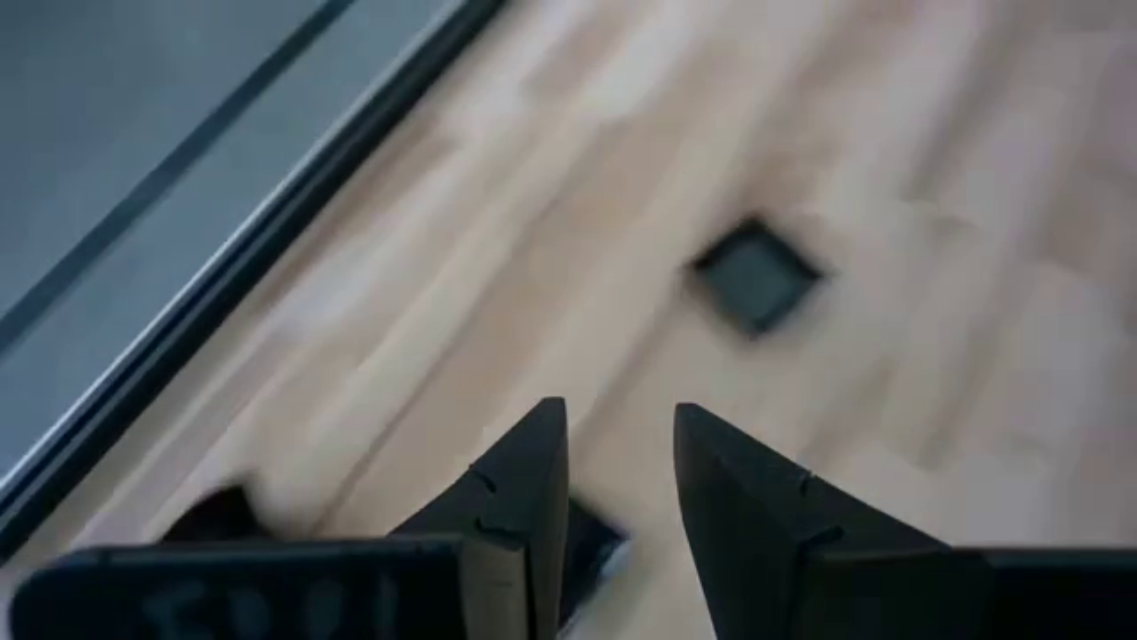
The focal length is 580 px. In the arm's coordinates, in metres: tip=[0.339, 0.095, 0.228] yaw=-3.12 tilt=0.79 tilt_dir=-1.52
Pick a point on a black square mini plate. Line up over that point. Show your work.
Black square mini plate: at (755, 276)
Where the gripper would land: (606, 533)
Error right in the image ≈ 0.092 m
Error up in the image ≈ 0.145 m
Image right, in the arm's axes = (cos(yaw), sin(yaw)) = (cos(-3.12), sin(-3.12)) = (-1.000, -0.022)
Image up, in the arm's axes = (-sin(yaw), cos(yaw)) = (0.022, -1.000)
Move = error right × image right + error up × image up = 0.092 × (-1.000, -0.022) + 0.145 × (0.022, -1.000) = (-0.089, -0.147) m
New position = tip + move = (0.339, 0.095) + (-0.089, -0.147) = (0.250, -0.052) m
Distance to move = √((-0.089)² + (-0.147)²) = 0.172 m
Lined up before the move (within 0.02 m)? 0.172 ≥ 0.02, so no
